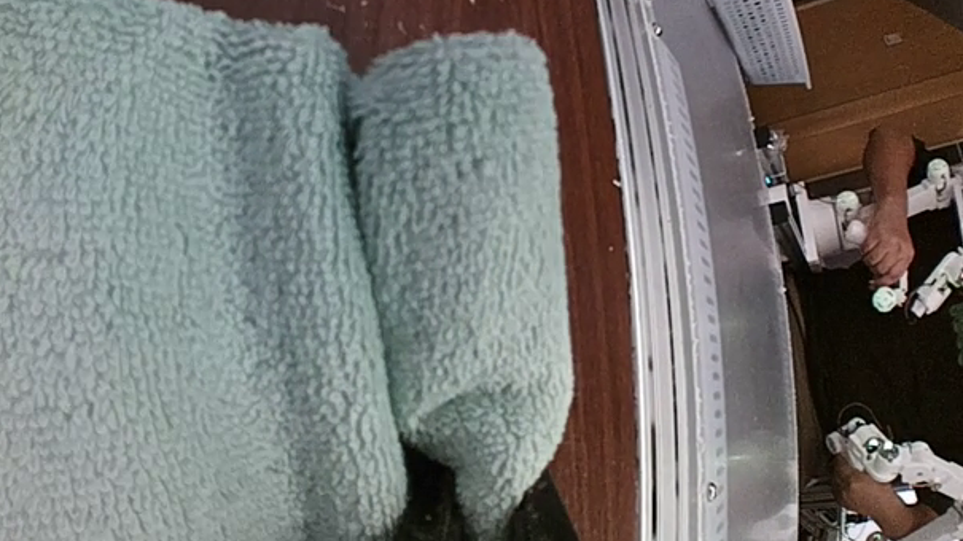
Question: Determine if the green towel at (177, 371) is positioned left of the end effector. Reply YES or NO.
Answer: YES

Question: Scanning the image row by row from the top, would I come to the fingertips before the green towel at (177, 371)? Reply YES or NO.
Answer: NO

